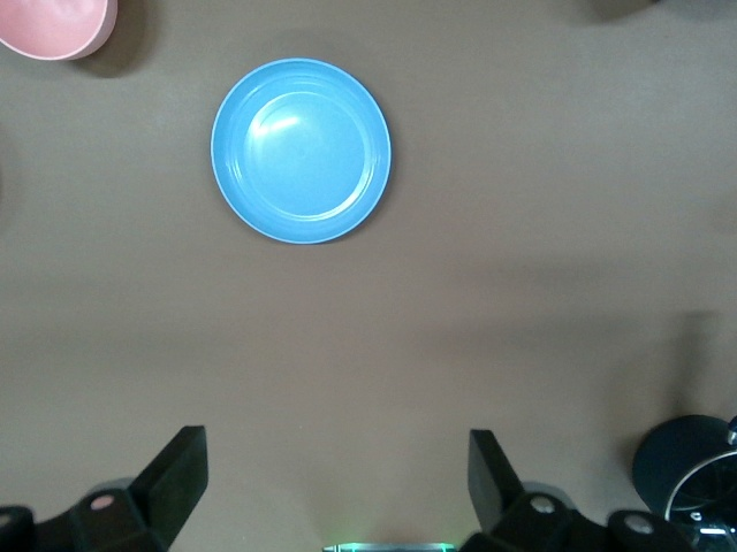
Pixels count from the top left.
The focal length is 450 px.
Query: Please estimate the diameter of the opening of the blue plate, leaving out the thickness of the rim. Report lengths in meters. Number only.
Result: 0.184
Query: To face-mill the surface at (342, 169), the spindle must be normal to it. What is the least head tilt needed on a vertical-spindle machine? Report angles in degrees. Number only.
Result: 3
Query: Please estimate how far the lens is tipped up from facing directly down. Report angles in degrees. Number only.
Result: 13
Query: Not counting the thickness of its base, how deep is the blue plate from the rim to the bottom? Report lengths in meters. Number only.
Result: 0.012
